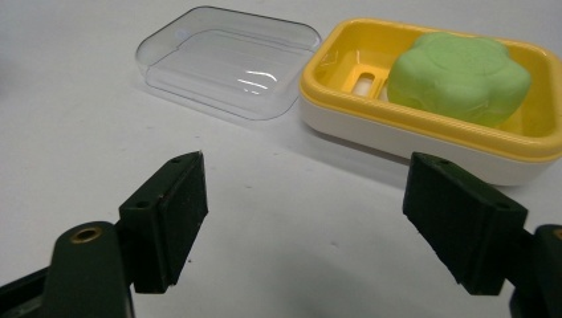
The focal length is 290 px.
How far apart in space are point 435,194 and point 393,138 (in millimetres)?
68

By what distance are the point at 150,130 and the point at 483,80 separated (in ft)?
0.629

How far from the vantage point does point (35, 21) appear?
30.5cm

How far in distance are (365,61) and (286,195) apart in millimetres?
119

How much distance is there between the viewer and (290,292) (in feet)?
0.402

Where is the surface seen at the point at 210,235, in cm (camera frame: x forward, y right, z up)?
(14.1, -3.5, -3.8)

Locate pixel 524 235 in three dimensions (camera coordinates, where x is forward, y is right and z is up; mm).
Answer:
(64, 55, -17)

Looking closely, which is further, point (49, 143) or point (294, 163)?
point (49, 143)

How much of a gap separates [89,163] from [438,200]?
18.8 cm

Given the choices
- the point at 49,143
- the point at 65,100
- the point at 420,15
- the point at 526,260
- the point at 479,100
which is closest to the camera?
the point at 526,260

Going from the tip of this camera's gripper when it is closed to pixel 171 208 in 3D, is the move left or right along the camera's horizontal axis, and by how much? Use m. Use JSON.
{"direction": "left", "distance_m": 0.036}

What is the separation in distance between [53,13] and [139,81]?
19.0 centimetres

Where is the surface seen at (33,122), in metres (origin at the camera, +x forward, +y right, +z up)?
(0.204, -0.176, 0.026)

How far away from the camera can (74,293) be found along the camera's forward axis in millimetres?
47

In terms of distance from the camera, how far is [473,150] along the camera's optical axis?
0.427 ft

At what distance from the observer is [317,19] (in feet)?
0.906

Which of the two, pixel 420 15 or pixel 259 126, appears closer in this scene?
pixel 259 126

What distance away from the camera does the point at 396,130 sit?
0.142m

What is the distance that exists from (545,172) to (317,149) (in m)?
0.122

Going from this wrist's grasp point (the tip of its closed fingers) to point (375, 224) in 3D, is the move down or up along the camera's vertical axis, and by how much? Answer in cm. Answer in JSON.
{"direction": "down", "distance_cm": 2.5}

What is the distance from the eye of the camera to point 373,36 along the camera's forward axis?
0.199m

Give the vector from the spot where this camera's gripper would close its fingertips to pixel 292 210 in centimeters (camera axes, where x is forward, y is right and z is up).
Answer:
(3.5, -0.3, -2.0)

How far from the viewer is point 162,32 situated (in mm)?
232

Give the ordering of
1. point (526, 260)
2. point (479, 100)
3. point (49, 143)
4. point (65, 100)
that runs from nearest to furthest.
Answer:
1. point (526, 260)
2. point (479, 100)
3. point (49, 143)
4. point (65, 100)

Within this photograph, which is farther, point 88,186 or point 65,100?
point 65,100

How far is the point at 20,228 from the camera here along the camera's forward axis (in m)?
0.150

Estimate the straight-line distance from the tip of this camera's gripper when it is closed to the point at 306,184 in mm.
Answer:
46
